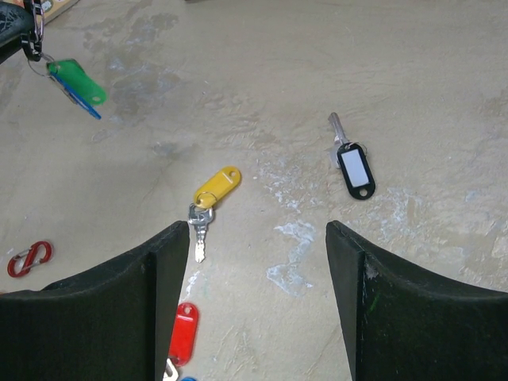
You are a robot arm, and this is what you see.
With the green tag as the fixed target, is the yellow-tagged key at pixel (226, 178) moved down or up in the image?
Up.
i'm wondering: would 3 in forward leave the fingertips short of the green tag? Write 1 for yes and 0 for no.
1
Hey, can you tell whether the gripper is left or right of the red-tagged key at pixel (187, 313) in this picture?
Right.
right or left: where does the green tag have to go to get to the yellow-tagged key at pixel (226, 178)?
Right.
Compared to the red-tagged key at pixel (187, 313), which way vertically is the green tag in the image, down or up?
Up.
